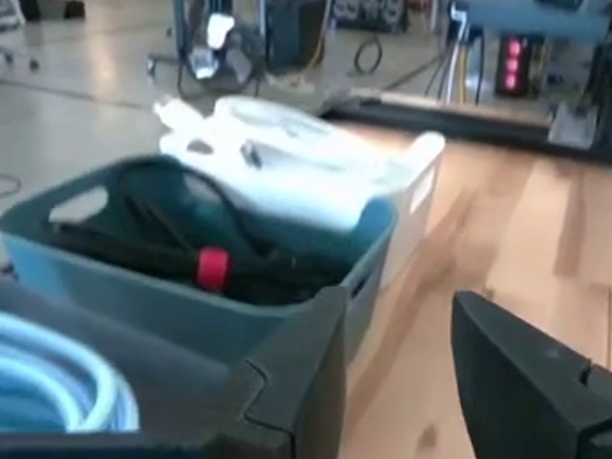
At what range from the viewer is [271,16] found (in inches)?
166.33

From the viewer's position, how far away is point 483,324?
0.288ft

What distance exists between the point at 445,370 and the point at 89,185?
0.824 feet

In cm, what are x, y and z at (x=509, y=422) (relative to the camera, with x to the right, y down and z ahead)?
(2.8, 2.6, 7.7)

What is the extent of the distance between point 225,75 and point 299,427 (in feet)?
14.580

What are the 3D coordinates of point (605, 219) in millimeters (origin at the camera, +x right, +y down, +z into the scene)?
(279, -9, 515)

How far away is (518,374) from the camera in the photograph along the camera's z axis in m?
0.073

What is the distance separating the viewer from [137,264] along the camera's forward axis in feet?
1.121

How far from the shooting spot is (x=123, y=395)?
0.210 metres

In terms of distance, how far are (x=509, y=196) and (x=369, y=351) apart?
0.289 meters

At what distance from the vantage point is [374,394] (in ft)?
1.047

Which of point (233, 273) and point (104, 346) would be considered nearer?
point (104, 346)

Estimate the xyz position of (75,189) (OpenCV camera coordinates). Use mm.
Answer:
(-144, -25, 372)

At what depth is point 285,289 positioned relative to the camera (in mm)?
347

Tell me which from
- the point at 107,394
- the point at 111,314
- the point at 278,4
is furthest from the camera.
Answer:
the point at 278,4

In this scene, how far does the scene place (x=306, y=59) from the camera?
14.555 ft

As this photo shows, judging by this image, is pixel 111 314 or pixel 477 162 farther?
pixel 477 162

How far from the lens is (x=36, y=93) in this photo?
4.165 m

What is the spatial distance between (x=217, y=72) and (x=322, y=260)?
412.9 centimetres

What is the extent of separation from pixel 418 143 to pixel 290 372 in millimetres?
401

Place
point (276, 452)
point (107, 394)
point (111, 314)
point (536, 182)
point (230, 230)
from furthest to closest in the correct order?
1. point (536, 182)
2. point (230, 230)
3. point (111, 314)
4. point (107, 394)
5. point (276, 452)

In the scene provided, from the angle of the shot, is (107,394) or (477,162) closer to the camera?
(107,394)

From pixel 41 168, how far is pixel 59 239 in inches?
111.94
